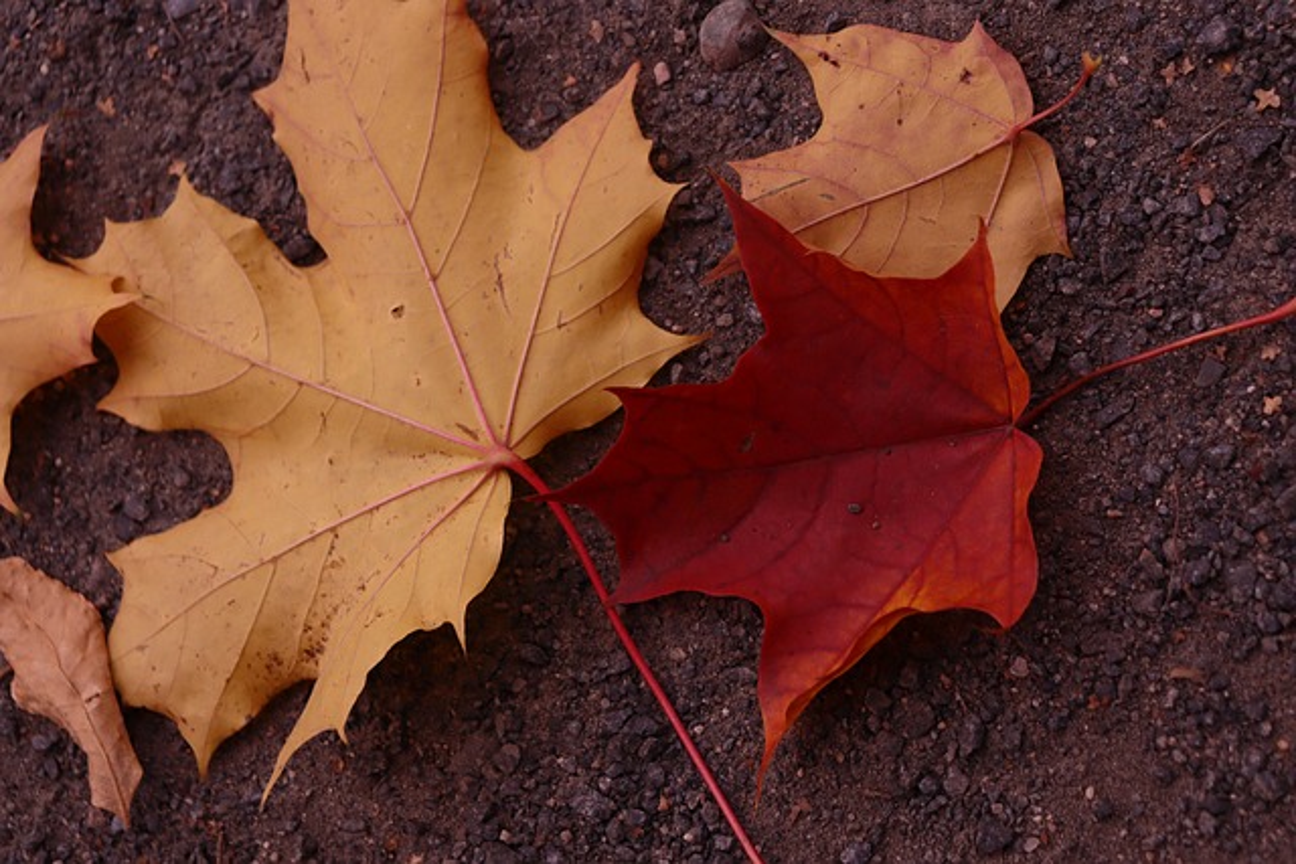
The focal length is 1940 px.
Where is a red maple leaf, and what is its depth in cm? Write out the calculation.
Location: (833, 464)
Opposite edges: (622, 601), (995, 310)
Span in the image = sqrt((995 - 622)^2 + (601 - 310)^2) = 473 px
Real span ≈ 9.1 cm
Distance = focal length * real span / span in the image = 1940 * 9.1 / 473 = 37.3 cm
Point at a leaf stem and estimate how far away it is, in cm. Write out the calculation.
Location: (1155, 355)
Opposite edges: (1017, 421), (1294, 302)
Span in the image = sqrt((1294 - 1017)^2 + (421 - 302)^2) = 301 px
Real span ≈ 5.8 cm
Distance = focal length * real span / span in the image = 1940 * 5.8 / 301 = 37.4 cm
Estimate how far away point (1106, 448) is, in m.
0.40
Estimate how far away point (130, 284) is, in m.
0.42
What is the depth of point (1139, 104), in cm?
40.3
